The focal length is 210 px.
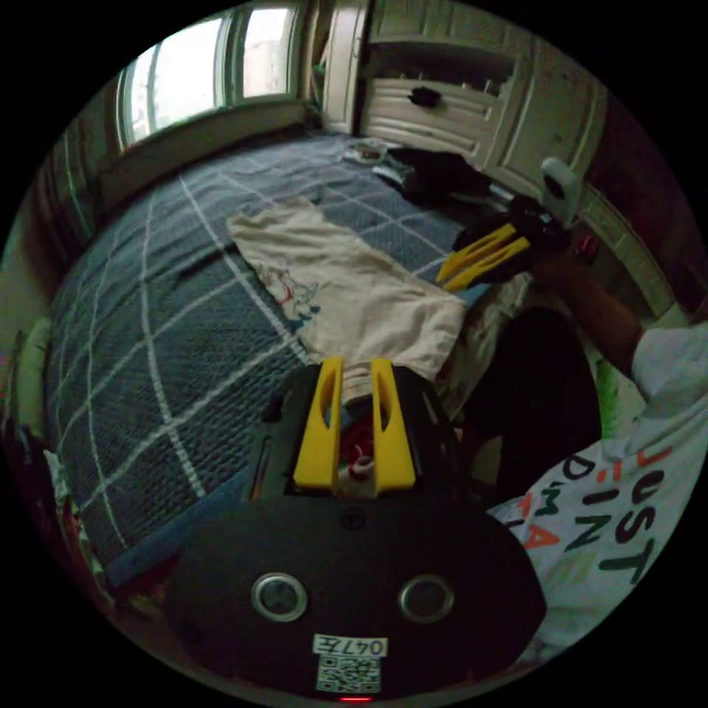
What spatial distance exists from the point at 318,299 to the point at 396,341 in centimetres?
15.8

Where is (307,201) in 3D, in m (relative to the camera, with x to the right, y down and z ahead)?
(-0.168, -0.527, 0.560)

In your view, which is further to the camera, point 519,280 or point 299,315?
point 519,280

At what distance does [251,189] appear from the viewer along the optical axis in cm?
63.9

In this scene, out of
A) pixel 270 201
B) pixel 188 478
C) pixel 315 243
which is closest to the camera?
pixel 188 478

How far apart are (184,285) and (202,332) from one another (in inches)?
7.11

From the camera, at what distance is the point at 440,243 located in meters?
0.53

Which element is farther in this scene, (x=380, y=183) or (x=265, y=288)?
(x=380, y=183)

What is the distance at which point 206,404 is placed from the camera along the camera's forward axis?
26.7cm

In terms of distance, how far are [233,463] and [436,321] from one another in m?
0.39

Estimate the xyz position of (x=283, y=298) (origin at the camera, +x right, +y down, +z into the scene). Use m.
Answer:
(-0.135, -0.113, 0.354)

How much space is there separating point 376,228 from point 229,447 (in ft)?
2.04

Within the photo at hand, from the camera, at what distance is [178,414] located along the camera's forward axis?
0.827 feet

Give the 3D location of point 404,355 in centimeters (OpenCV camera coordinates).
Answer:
(7.2, -0.7, 31.5)

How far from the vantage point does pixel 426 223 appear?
0.58 m

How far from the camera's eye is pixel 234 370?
0.969ft

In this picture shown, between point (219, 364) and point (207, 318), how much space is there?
0.12 meters

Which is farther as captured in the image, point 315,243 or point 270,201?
point 270,201

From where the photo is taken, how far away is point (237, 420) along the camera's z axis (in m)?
0.26

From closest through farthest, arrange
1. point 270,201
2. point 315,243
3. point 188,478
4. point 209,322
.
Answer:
point 188,478, point 209,322, point 315,243, point 270,201

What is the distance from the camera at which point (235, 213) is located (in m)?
0.53

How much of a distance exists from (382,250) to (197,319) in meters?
0.45

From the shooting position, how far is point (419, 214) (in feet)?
2.00
